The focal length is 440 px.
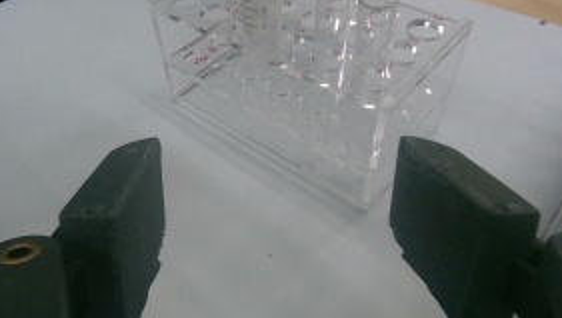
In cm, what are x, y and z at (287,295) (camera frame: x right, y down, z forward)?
(0.3, 6.3, 20.0)

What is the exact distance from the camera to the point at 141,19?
0.367 m

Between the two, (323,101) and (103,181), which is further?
(323,101)

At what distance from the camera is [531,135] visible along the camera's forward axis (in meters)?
0.267

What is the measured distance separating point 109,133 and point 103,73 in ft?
0.224

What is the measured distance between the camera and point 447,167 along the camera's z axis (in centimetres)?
9.1

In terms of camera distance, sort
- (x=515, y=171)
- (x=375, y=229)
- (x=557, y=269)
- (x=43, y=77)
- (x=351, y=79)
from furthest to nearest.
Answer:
(x=43, y=77)
(x=515, y=171)
(x=375, y=229)
(x=351, y=79)
(x=557, y=269)

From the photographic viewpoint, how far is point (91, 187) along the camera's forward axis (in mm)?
81

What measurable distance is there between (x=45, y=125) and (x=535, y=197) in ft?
0.974

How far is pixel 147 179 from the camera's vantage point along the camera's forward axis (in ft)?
0.297

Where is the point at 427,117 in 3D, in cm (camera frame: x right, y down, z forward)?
(8.1, -2.3, 25.1)

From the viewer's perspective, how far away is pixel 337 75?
0.650 ft

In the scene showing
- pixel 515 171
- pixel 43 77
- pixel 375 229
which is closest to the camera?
pixel 375 229

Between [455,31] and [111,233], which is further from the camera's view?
[455,31]

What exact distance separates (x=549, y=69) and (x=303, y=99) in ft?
0.640

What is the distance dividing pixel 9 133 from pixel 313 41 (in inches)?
8.20

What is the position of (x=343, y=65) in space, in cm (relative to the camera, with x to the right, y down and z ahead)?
(2.8, -4.3, 20.3)

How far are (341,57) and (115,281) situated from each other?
0.525 ft

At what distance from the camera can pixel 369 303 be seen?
0.198 meters

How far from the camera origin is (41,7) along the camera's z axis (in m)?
0.387

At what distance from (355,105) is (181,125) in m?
0.131

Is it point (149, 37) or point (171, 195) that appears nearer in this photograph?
point (171, 195)

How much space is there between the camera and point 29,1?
0.395 meters
